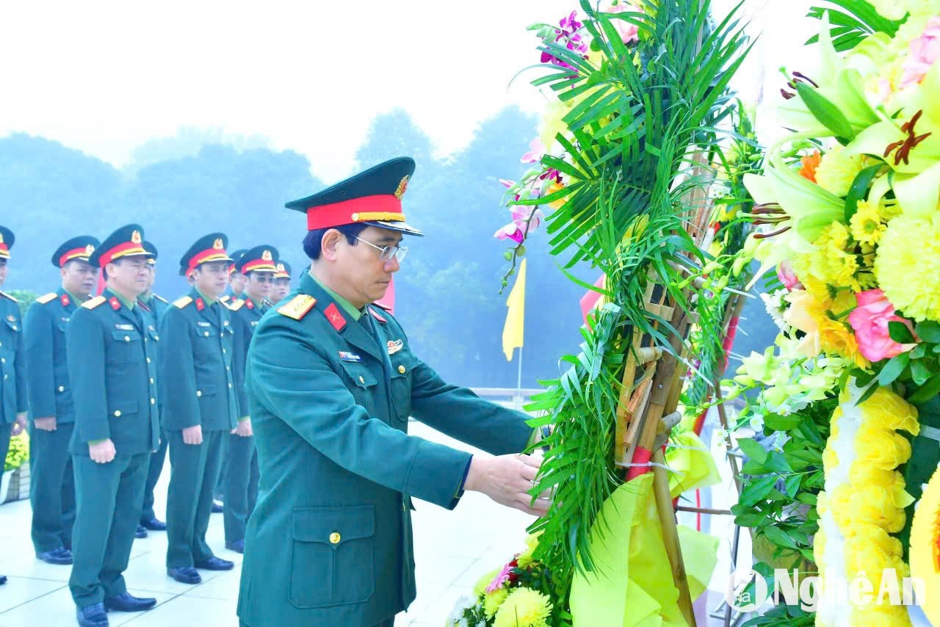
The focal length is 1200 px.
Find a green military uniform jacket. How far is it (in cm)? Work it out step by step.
Pixel: (113, 376)
Opposite edges: (106, 289), (120, 455)
Size in pixels = √((120 − 106)² + (455 − 289)²) = 167 px
Physical size ≈ 68.1 cm
Distance from the camera = focal length × physical size / size in pixels = 1200 × 68.1 / 167 = 489.3 cm
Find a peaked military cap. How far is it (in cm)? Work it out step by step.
Pixel: (363, 200)
Opposite edges: (288, 208), (407, 188)
Size in pixels = √((407 − 288)² + (208 − 188)²) = 121 px
Physical size ≈ 32.1 cm
Distance from the camera = focal length × physical size / size in pixels = 1200 × 32.1 / 121 = 318.3 cm
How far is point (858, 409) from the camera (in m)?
2.31
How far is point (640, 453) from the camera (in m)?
2.64
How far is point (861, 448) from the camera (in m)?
2.29
